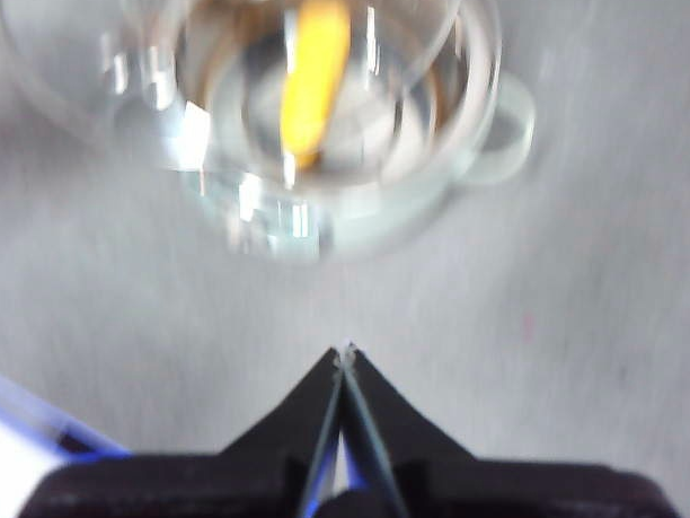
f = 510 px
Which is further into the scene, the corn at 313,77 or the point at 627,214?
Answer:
the point at 627,214
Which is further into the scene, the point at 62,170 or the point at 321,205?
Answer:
the point at 62,170
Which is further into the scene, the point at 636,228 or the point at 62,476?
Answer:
the point at 636,228
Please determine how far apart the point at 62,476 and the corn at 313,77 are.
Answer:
37.6 centimetres
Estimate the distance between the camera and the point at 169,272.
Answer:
43.6 centimetres
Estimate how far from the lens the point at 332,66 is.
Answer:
39.9 centimetres
